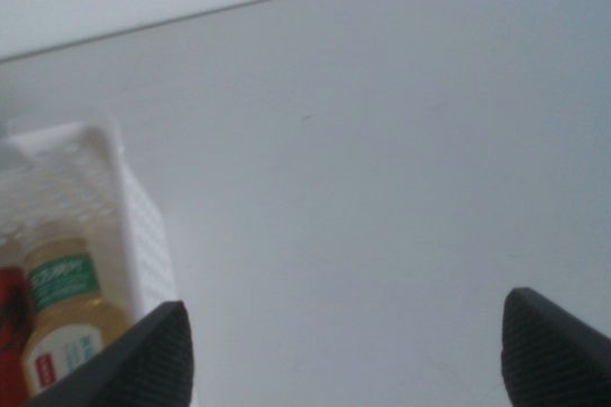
1. How far are the gripper fingertips from the slim red can, in inches? Round it.
~12 inches
2. What's the approach-axis offset to the bottle near (80, 322) from the fingertips, in inches? Round it.
~7 inches
3. Is the target, the bottle near (80, 322), left or right of where the fingers are?
left
